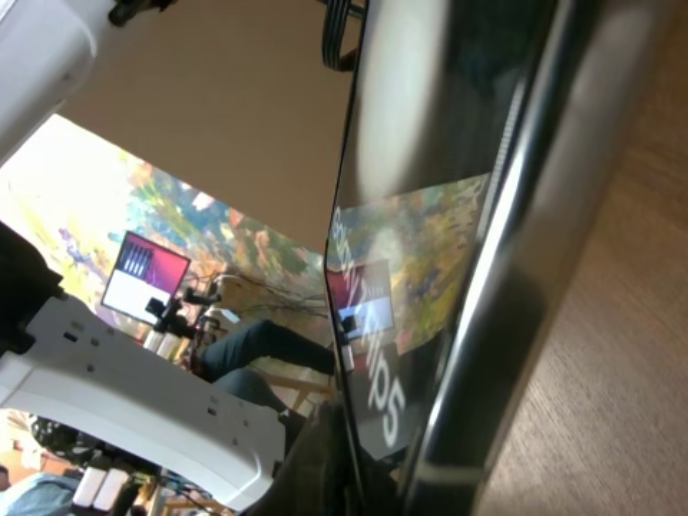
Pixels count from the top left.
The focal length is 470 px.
At what distance from the camera does point (101,169) appear in feet? Around 7.4 feet.
At what distance from the camera does point (207,297) appear in feet? Around 7.4 feet.
At what distance from the camera does point (232,238) appear in feet? Around 8.2 feet.
At what distance from the camera does point (86,323) appear in feet? Around 1.0 feet.
At what distance from the camera does point (135,69) appear in feet? Around 2.3 feet.
At what distance from the camera does point (308,25) appear in feet? Around 2.4 feet.
